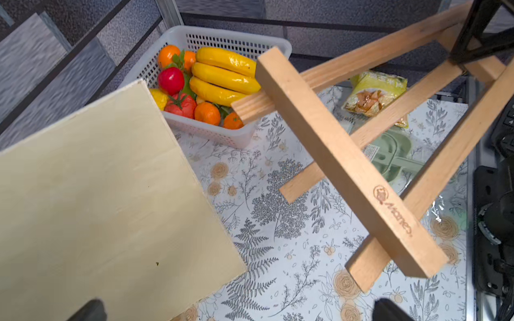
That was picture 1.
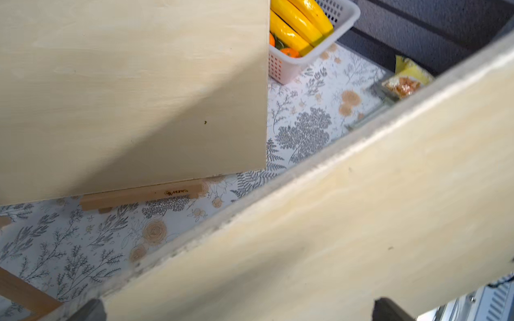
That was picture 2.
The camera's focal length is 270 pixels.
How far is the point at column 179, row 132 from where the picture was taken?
The distance from the camera to the point at column 179, row 132 is 15.9 in.
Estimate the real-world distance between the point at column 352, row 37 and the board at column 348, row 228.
The distance from the point at column 352, row 37 to the board at column 348, row 228 is 30.1 in.
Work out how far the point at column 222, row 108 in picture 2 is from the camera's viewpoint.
In camera coordinates, the point at column 222, row 108 in picture 2 has a depth of 15.9 in.
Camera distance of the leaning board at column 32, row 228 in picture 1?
Seen from the camera, the leaning board at column 32, row 228 in picture 1 lies at a depth of 10.8 in.
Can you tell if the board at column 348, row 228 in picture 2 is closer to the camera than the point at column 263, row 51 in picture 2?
Yes
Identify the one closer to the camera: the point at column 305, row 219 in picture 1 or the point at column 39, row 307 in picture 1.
For the point at column 305, row 219 in picture 1 versus the point at column 39, row 307 in picture 1, closer to the camera is the point at column 39, row 307 in picture 1.
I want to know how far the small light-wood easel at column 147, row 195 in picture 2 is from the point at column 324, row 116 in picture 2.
A string stretched from the small light-wood easel at column 147, row 195 in picture 2 to the point at column 324, row 116 in picture 2 would measure 16.1 in.
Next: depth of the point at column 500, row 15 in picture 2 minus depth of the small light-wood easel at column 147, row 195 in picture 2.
The range offset of the point at column 500, row 15 in picture 2 beyond the small light-wood easel at column 147, row 195 in picture 2 is 6.0 in.
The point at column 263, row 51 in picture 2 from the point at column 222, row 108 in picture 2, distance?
Measured in 3D, the distance from the point at column 263, row 51 in picture 2 to the point at column 222, row 108 in picture 2 is 3.7 in.
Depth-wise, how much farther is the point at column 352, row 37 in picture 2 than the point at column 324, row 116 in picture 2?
From the viewpoint, the point at column 352, row 37 in picture 2 is farther than the point at column 324, row 116 in picture 2 by approximately 6.1 in.
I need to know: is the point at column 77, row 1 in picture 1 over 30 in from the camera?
No
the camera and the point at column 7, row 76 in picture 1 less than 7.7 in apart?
No
